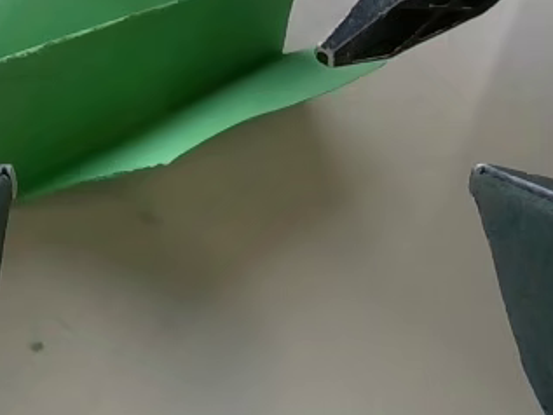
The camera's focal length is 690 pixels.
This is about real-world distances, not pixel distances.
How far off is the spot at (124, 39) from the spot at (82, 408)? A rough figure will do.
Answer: 8 centimetres.
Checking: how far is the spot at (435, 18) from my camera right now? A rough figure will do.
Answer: 15 centimetres.
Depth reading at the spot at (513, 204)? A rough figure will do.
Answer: 10 centimetres.
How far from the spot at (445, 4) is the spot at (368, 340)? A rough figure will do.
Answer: 9 centimetres.
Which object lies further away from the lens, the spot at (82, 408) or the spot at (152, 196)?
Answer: The spot at (152, 196).
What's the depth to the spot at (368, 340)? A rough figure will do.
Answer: 19 centimetres.
